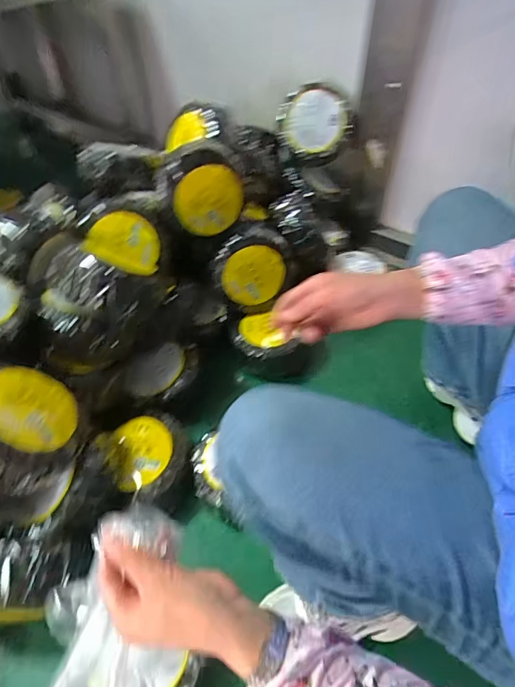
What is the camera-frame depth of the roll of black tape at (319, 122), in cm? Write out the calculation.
Opposite edges: (314, 82), (314, 162)
Physical span parallel to the image plane: about 21.6 cm
Apparent span = 162 - 82 = 80 px
Focal length: about 410 px
Distance from the camera = focal length * physical span / apparent span = 410 * 21.6 / 80 = 110.7 cm
